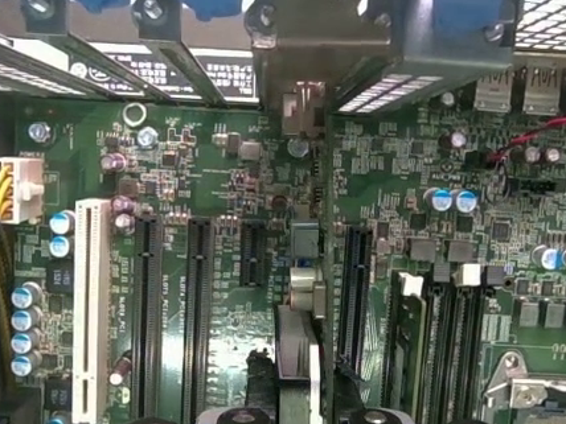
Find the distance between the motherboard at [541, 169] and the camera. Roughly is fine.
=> ~0.21 meters
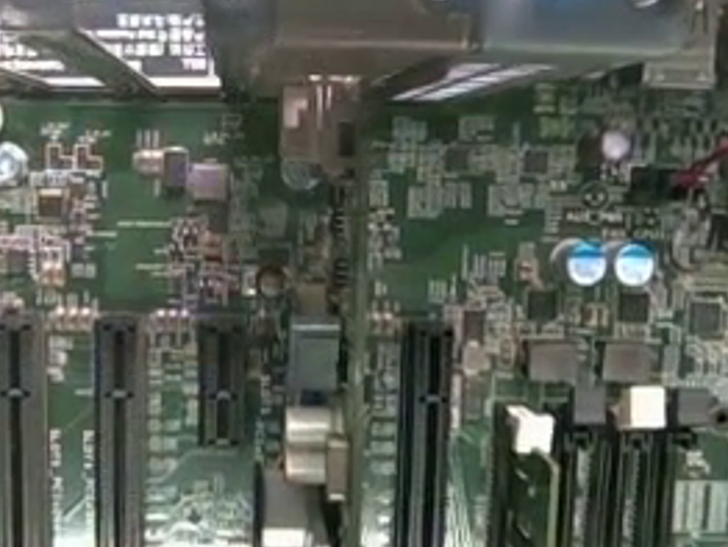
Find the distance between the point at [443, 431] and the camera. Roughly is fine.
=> ~0.22 meters
